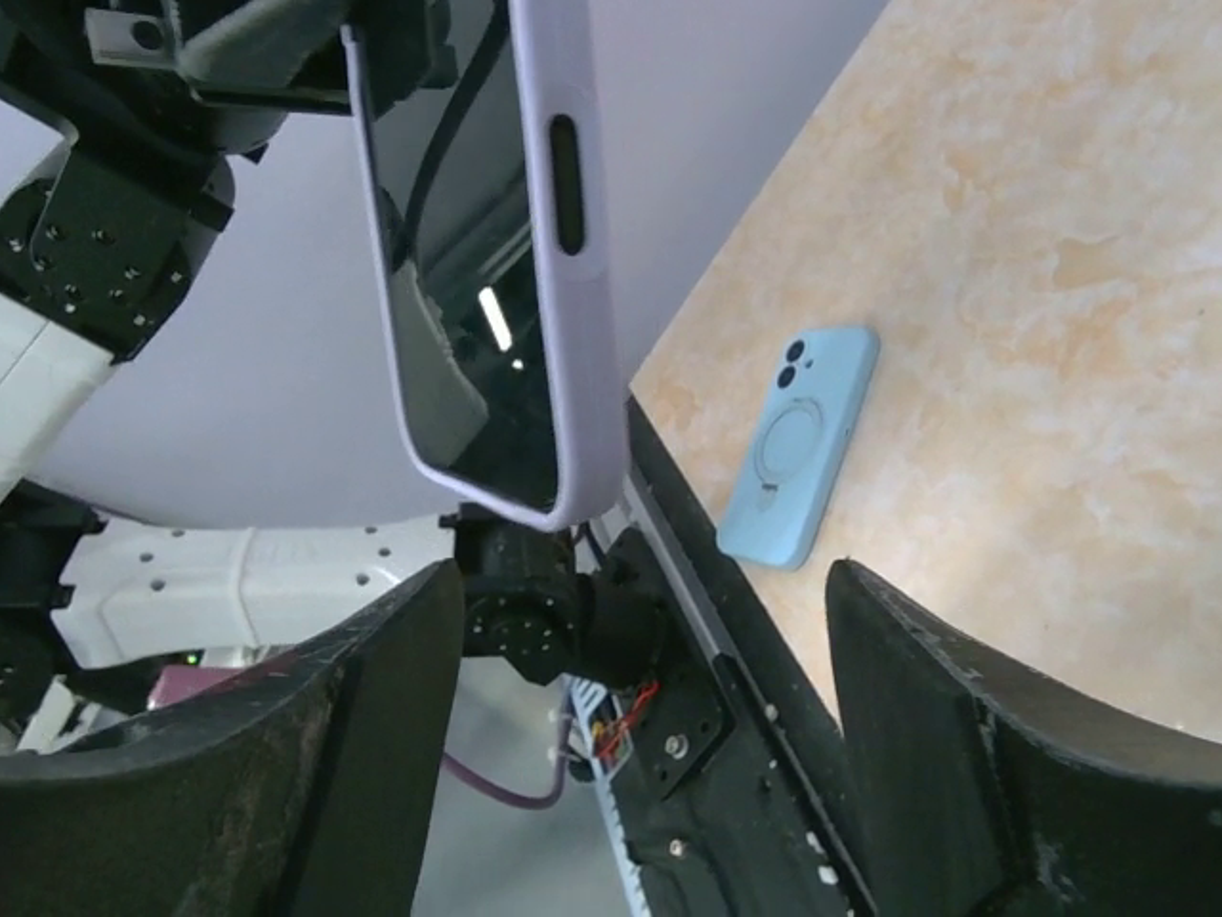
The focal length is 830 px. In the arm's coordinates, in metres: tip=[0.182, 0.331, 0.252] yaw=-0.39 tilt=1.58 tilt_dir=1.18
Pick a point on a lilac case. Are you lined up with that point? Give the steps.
Lilac case: at (598, 449)
Going straight down, the gripper lands at: (646, 577)
Gap right in the image ≈ 0.019 m, after correcting for the viewing angle (in raw pixels, the point is left of the landing spot)
Gap up in the image ≈ 0.003 m
Image right, in the arm's axes = (cos(yaw), sin(yaw)) = (cos(-0.39), sin(-0.39)) = (0.925, -0.380)
Image up, in the arm's axes = (-sin(yaw), cos(yaw)) = (0.380, 0.925)
Move = gap right × image right + gap up × image up = 0.019 × (0.925, -0.380) + 0.003 × (0.380, 0.925) = (0.019, -0.004) m
Target = tip + move = (0.182, 0.331) + (0.019, -0.004) = (0.201, 0.327) m
Distance to move = √(0.019² + (-0.004)²) = 0.019 m
Lined up (within 0.02 m)? 0.019 < 0.02, so yes
